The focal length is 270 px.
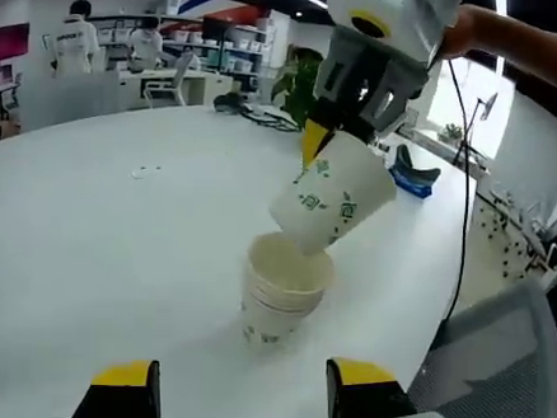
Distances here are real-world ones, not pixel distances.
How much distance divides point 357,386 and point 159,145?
0.716 metres

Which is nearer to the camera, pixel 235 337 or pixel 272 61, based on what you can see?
pixel 235 337

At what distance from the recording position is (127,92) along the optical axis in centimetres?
226.8

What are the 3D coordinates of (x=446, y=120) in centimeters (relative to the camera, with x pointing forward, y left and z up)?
(437.7, -339.1, 182.3)

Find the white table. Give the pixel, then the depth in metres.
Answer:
[82,250], 0.297 metres

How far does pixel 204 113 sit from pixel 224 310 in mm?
944

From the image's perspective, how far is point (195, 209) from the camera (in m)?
0.444

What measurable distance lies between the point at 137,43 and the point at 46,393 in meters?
4.224

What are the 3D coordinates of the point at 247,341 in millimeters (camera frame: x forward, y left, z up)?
(259, 30, -140)

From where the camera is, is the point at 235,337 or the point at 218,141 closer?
the point at 235,337

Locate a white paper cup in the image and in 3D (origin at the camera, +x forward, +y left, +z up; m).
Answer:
[330,202], at (0.190, -0.037, 0.005)

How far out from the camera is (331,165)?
19.3 cm

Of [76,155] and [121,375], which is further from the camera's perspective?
[76,155]

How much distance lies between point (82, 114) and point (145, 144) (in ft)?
1.506

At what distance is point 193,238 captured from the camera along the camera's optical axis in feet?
1.246

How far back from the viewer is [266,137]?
34.92 inches

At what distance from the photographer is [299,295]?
0.189m

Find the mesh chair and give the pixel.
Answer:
[501, 377]

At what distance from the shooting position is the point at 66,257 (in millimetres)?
279

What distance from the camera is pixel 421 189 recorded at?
0.777m
